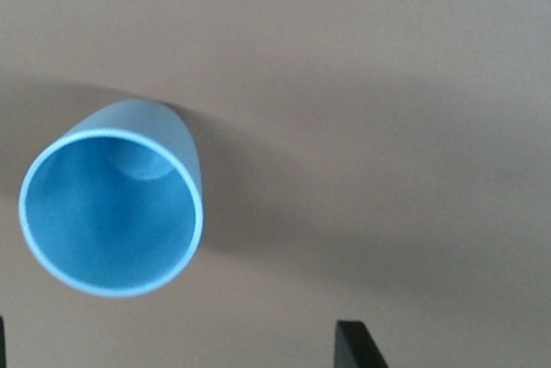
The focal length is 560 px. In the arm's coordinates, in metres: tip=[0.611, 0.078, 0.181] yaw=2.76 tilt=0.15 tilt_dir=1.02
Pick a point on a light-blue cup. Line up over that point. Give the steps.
Light-blue cup: at (110, 199)
Going straight down, the gripper lands at: (190, 214)
Offset right in the image ≈ -0.049 m
Offset up in the image ≈ -0.021 m (measured in the arm's xy plane; from this camera angle, the point appears above the landing spot)
Image right, in the arm's axes = (cos(yaw), sin(yaw)) = (cos(2.76), sin(2.76)) = (-0.928, 0.372)
Image up, in the arm's axes = (-sin(yaw), cos(yaw)) = (-0.372, -0.928)
Move = offset right · image right + offset up · image up = -0.049 · (-0.928, 0.372) + (-0.021) · (-0.372, -0.928) = (0.053, 0.001) m
Target = tip + move = (0.611, 0.078) + (0.053, 0.001) = (0.664, 0.079) m
Distance to move = √(0.053² + 0.001²) = 0.053 m
Lined up to begin with (within 0.02 m)? 0.053 ≥ 0.02, so no
